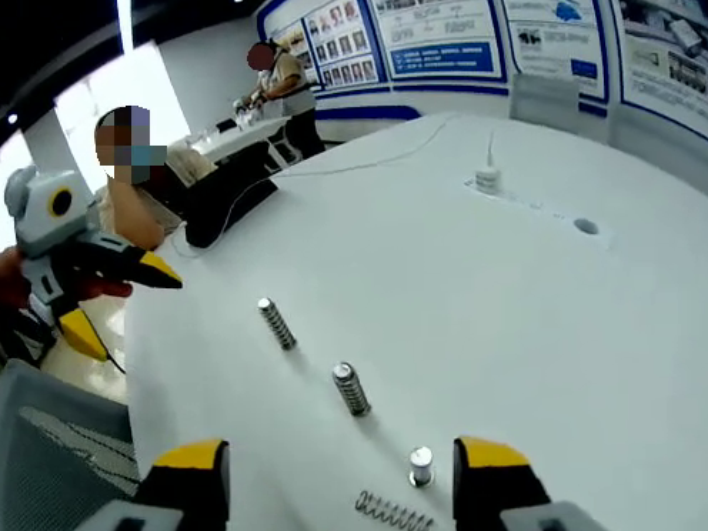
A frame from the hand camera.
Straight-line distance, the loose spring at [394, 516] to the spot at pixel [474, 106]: 2510 mm.
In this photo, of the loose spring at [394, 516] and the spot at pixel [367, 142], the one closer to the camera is the loose spring at [394, 516].
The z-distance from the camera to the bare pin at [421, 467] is 122 mm.
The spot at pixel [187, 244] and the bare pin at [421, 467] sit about 594 mm from each other.
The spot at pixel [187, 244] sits 555 mm from the camera.
